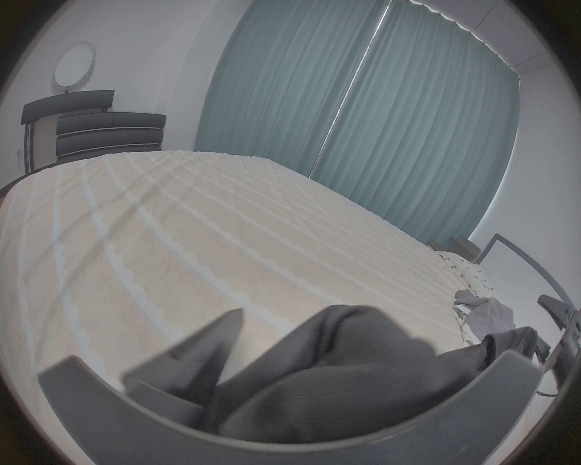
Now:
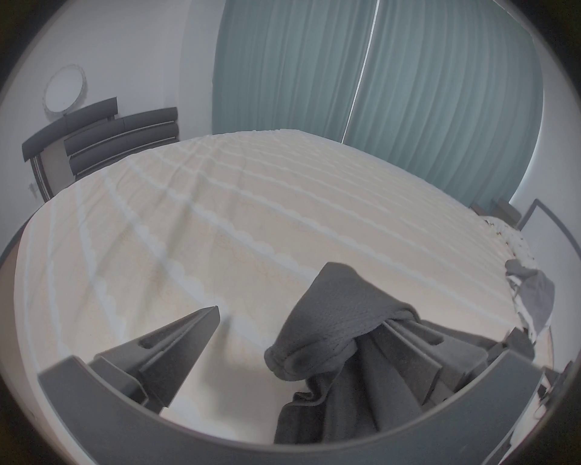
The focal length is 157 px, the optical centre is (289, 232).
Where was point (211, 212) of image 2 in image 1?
[150, 215]
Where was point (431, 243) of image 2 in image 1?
[354, 267]
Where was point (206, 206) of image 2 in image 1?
[148, 209]
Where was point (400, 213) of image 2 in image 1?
[330, 239]
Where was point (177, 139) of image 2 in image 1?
[158, 146]
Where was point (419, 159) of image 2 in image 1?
[381, 197]
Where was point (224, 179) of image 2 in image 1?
[172, 191]
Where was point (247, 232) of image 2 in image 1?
[169, 233]
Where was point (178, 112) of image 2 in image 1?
[166, 121]
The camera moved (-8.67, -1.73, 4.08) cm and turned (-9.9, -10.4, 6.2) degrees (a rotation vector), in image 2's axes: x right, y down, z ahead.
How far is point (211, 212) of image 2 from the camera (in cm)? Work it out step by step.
In image 1: (150, 215)
Lens distortion: too large to triangulate
Estimated depth ≈ 19.1 cm
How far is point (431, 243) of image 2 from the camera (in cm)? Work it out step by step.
In image 1: (354, 267)
Lens distortion: too large to triangulate
Estimated depth ≈ 24.3 cm
